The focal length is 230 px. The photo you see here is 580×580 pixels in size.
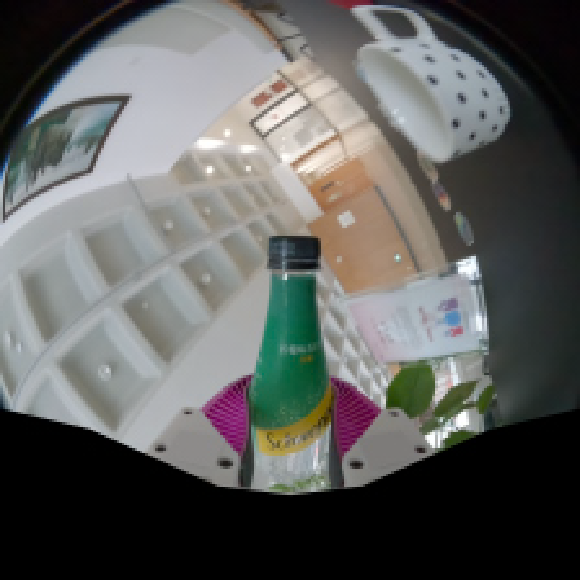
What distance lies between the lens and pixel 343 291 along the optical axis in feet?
27.56

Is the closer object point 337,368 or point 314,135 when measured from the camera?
point 337,368

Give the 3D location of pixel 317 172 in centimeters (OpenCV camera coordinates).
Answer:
(94.3, -411.1, 716.7)

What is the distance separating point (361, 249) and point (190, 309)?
6.12 metres

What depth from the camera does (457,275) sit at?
0.33m

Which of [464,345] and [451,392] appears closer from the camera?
[464,345]

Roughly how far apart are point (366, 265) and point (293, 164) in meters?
4.46

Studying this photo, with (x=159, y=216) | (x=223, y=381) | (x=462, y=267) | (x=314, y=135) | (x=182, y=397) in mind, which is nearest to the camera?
(x=462, y=267)

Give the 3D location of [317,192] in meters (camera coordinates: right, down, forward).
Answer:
(0.953, -3.422, 7.501)

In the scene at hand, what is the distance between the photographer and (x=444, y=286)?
0.35m

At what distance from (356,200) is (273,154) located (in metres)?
3.58

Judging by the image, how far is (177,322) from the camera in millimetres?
2863

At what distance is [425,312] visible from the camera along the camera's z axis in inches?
15.93

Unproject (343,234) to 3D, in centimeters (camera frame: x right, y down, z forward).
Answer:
(179.2, -187.2, 741.1)

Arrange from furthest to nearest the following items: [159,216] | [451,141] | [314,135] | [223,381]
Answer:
1. [314,135]
2. [159,216]
3. [223,381]
4. [451,141]

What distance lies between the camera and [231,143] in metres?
5.35

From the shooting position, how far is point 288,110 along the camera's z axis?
6.32m

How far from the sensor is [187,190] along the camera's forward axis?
144.10 inches

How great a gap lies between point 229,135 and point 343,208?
4.34 m

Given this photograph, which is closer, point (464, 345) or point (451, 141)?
point (451, 141)

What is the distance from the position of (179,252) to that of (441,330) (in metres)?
3.34

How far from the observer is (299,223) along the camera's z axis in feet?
24.57

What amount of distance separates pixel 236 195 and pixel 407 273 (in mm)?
6108
